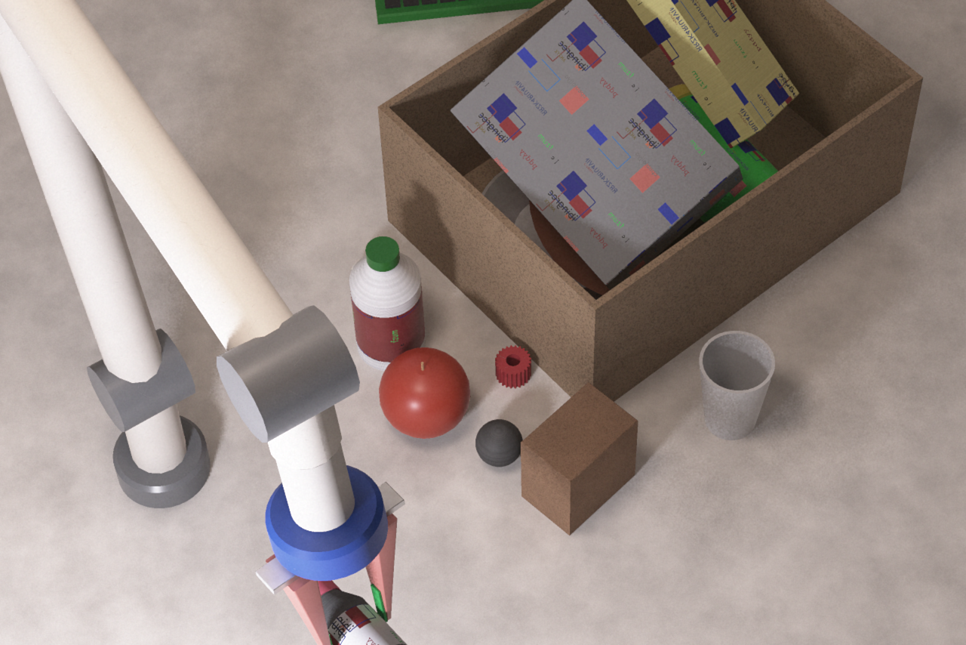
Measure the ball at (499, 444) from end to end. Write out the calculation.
Real size ≈ 4.2 cm
Edge pixels: (499, 419), (499, 466)
Size in the image = 466 - 419 = 47 px
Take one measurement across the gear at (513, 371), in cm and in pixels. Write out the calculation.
Real size ≈ 3.7 cm
Edge pixels: (513, 347), (513, 387)
Size in the image = 387 - 347 = 40 px
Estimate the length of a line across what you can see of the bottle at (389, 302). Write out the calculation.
Real size ≈ 6.2 cm
Edge pixels: (352, 306), (421, 299)
Size in the image = sqrt((421 - 352)^2 + (306 - 299)^2) = 69 px
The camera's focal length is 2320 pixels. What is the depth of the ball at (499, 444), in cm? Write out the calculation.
Distance = focal length * real size / size in the image = 2320 * 4.2 / 47 = 207.3 cm
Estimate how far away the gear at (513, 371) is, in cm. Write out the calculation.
Distance = focal length * real size / size in the image = 2320 * 3.7 / 40 = 214.6 cm
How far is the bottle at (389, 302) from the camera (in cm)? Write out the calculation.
Distance = focal length * real size / size in the image = 2320 * 6.2 / 69 = 208.5 cm
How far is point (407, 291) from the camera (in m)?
2.077
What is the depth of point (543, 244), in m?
2.164
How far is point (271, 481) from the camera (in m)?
2.091
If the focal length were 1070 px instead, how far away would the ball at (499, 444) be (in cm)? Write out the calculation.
Distance = focal length * real size / size in the image = 1070 * 4.2 / 47 = 95.6 cm
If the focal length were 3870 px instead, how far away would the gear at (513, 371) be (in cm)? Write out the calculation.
Distance = focal length * real size / size in the image = 3870 * 3.7 / 40 = 358.0 cm
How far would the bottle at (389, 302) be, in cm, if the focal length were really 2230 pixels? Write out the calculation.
Distance = focal length * real size / size in the image = 2230 * 6.2 / 69 = 200.4 cm
